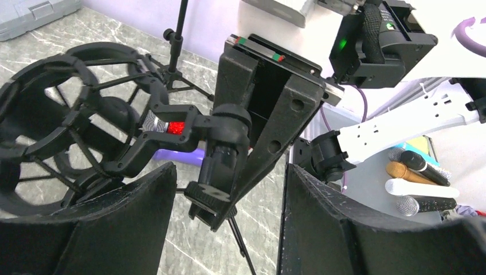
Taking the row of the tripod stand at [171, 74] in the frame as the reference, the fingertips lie below it.
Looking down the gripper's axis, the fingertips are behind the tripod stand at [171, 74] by 336 mm.
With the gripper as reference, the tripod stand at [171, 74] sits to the left.
